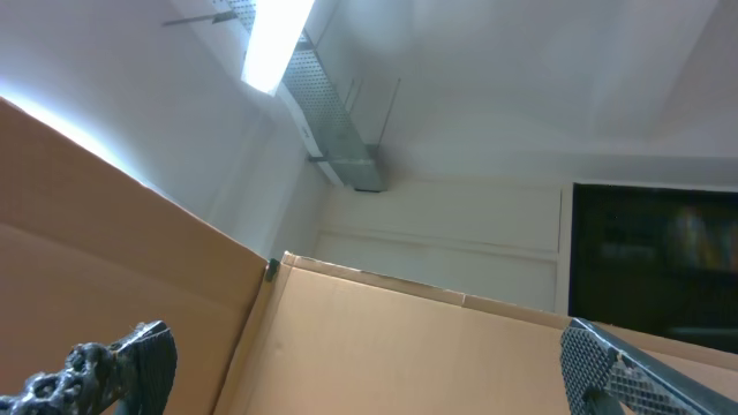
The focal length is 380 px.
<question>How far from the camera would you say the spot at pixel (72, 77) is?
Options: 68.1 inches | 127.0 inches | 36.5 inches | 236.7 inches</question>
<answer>68.1 inches</answer>
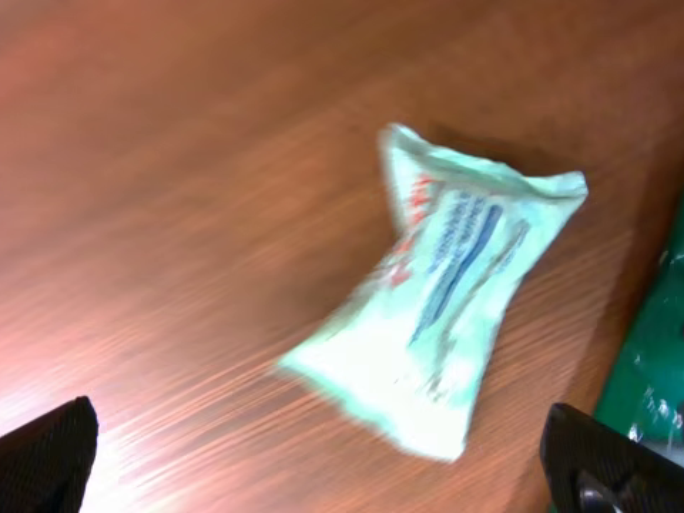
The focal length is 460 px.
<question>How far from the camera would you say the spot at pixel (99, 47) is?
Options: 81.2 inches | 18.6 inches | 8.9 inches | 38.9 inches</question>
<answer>8.9 inches</answer>
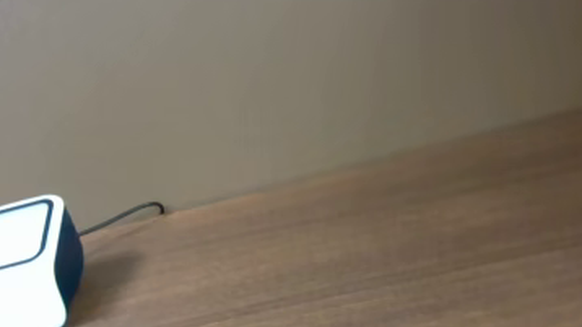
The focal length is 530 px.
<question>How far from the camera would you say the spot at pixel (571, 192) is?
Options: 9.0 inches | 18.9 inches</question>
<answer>18.9 inches</answer>
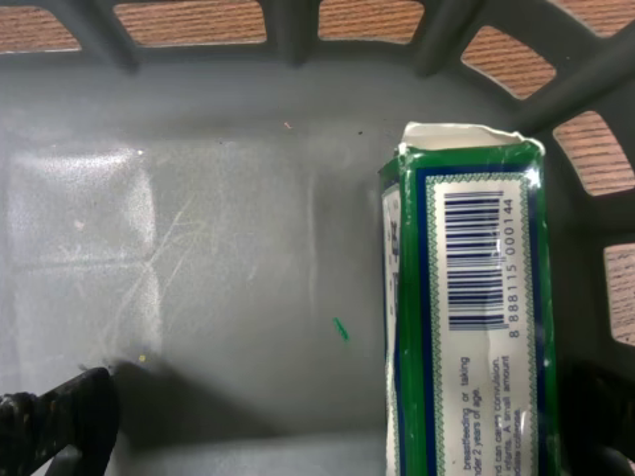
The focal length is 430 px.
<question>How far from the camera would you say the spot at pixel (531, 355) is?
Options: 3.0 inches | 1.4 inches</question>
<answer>3.0 inches</answer>
